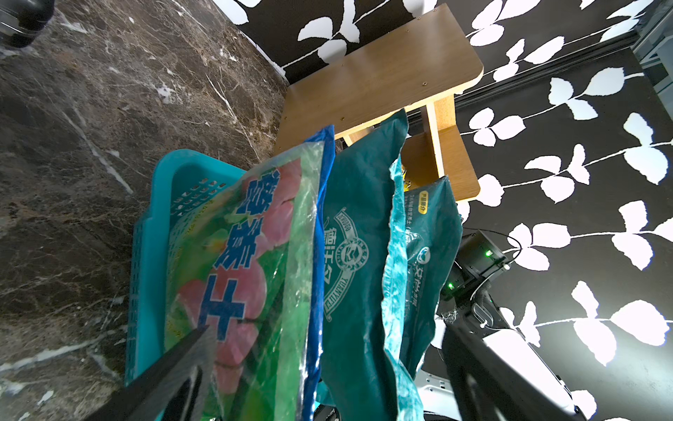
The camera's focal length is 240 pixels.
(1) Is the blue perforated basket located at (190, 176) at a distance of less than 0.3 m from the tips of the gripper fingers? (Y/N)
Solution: Y
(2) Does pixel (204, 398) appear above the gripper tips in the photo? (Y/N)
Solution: N
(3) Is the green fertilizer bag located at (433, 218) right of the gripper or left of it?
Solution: Right
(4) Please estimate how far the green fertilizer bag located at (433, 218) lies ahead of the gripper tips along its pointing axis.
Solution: About 0.148 m
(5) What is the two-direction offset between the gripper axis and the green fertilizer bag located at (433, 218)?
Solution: Right: 0.106 m, down: 0.033 m
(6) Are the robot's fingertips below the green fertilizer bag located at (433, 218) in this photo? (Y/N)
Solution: Y
